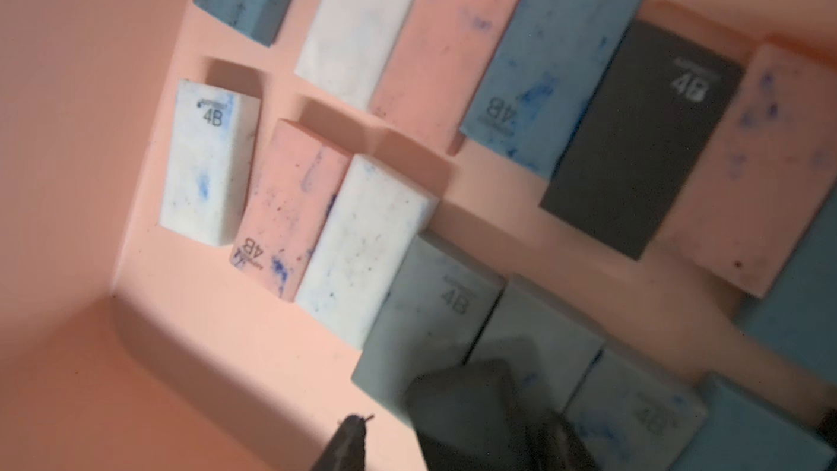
Tell me the horizontal and vertical moves to align the end effector with the dark grey eraser at pixel column 471, row 436. Answer in metres.

right by 0.004, up by 0.006

how far left-right is the salmon-pink storage box at pixel column 41, row 350 relative to the hand
Answer in metres.

left by 0.135

how much further forward from the fingertips to the salmon-pink storage box at pixel column 41, row 350
Answer in metres.

0.033

